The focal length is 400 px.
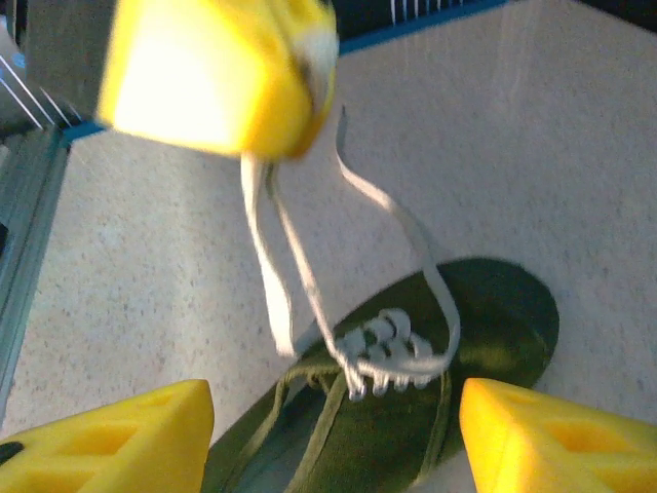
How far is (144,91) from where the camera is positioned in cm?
7.2

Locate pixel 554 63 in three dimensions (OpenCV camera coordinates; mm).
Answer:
(256, -213, 452)

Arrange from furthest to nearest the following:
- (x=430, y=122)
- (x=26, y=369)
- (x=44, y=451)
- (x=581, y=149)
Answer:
(x=430, y=122) > (x=581, y=149) > (x=26, y=369) > (x=44, y=451)

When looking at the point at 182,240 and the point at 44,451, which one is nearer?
the point at 44,451

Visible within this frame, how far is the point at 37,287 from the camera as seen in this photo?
36.4 cm

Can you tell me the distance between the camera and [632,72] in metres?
0.415

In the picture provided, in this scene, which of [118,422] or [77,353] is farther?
[77,353]

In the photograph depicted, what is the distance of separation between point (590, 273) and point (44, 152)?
2.053ft

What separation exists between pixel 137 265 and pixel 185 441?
31.7 centimetres

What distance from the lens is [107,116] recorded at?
7.6 centimetres

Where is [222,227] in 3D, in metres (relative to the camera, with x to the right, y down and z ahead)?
(-0.100, -0.021, 0.372)

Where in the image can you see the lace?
(275,291)

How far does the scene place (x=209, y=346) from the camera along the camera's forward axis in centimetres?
29.3

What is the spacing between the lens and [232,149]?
78 millimetres

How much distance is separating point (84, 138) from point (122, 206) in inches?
7.47

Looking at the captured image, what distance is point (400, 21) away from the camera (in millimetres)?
608

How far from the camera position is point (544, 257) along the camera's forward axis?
0.958 ft

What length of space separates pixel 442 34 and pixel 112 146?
0.461 m
